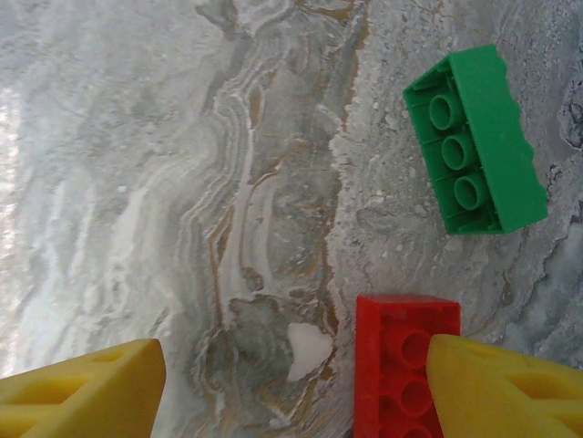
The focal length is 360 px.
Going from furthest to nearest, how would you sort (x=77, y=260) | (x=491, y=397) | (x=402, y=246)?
1. (x=402, y=246)
2. (x=77, y=260)
3. (x=491, y=397)

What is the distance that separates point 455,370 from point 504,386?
1.5cm

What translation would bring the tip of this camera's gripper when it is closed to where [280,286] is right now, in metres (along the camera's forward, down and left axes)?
(0.041, -0.010, 0.006)

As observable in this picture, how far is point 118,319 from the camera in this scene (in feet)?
0.402

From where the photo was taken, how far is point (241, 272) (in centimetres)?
13.2

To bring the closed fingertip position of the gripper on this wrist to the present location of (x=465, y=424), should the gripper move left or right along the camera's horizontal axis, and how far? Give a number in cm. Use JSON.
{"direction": "right", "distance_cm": 3.6}

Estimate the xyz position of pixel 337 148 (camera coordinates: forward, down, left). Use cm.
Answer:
(14.2, -2.8, -1.8)

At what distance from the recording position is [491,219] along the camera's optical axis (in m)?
0.128

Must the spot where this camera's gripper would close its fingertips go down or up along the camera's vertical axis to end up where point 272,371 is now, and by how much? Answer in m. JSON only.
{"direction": "down", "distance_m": 0.021}

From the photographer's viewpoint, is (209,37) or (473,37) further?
(473,37)

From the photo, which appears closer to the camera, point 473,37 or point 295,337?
point 295,337

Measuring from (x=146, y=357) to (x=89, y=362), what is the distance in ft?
0.039

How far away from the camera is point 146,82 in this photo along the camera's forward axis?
0.421ft

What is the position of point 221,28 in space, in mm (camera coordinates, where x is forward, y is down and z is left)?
(135, -73, 27)

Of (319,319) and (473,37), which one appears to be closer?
(319,319)

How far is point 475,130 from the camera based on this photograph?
4.64 inches

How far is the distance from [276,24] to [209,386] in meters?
0.139

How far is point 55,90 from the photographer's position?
122mm

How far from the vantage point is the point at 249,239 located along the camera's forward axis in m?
0.133

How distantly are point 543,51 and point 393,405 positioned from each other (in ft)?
0.556

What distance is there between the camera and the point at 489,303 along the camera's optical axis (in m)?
0.152

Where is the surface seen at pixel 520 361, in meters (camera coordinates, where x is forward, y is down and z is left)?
(0.073, 0.030, -0.047)

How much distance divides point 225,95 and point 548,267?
15.9cm

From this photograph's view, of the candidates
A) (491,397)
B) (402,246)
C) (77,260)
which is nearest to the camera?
(491,397)

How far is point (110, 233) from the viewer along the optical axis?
12.3 centimetres

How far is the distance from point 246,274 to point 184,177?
0.138 feet

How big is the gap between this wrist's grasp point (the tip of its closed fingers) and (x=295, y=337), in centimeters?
4.2
